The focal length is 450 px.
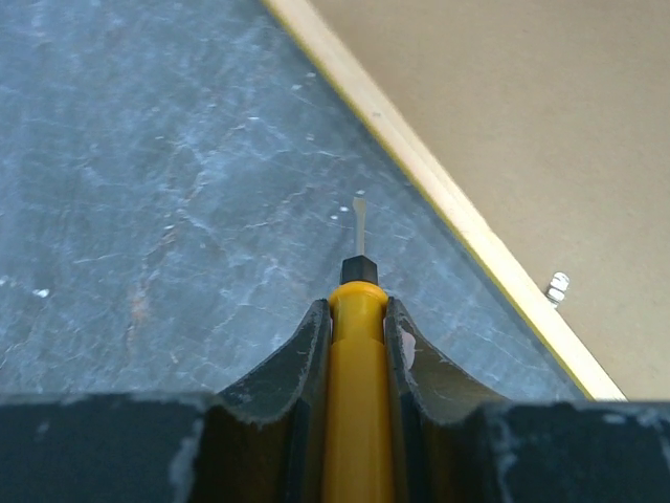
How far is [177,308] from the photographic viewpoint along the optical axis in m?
0.276

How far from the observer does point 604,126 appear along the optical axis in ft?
0.803

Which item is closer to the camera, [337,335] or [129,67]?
[337,335]

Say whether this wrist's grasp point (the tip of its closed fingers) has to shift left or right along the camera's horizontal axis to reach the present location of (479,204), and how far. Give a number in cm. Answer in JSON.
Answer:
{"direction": "right", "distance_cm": 7.4}

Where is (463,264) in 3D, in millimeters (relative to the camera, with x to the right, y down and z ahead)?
(76, 8, 265)

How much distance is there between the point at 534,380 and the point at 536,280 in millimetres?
66

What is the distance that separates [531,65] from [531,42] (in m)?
0.012

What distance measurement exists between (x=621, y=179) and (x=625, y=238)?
34 mm

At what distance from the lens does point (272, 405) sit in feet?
0.232

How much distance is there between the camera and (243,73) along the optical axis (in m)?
0.259

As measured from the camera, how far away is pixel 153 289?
10.83 inches

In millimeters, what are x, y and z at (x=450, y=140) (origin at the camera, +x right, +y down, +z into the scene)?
(65, -62, 250)

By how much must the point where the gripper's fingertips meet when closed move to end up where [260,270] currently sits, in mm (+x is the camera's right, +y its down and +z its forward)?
(-52, -8, 123)

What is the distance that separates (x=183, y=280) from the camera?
0.898 feet

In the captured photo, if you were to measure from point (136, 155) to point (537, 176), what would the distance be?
0.752 ft

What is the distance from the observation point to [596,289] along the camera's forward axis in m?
0.256

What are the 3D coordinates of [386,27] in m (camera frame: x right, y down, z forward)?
(0.028, -0.122, 0.244)

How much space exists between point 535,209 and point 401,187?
7.8 centimetres

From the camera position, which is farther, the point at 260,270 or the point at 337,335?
the point at 260,270

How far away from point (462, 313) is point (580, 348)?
0.240 ft

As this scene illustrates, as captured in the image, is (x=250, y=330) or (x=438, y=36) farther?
(x=250, y=330)

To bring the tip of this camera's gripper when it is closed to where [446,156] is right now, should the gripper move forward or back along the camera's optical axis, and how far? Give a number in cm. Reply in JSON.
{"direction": "forward", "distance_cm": 10.2}

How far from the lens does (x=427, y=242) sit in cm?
26.3

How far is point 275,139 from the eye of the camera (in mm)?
262

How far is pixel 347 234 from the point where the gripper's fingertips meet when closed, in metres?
0.122
